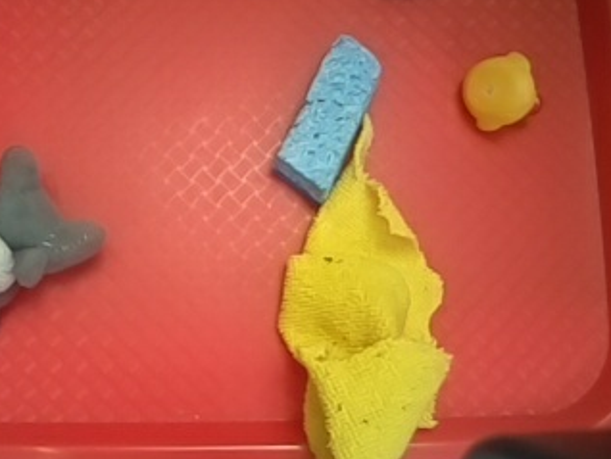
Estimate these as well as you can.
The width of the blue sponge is one inch.
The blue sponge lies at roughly eleven inches from the camera.
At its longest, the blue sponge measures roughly three inches.
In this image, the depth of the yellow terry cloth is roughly ten inches.
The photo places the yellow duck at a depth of eleven inches.
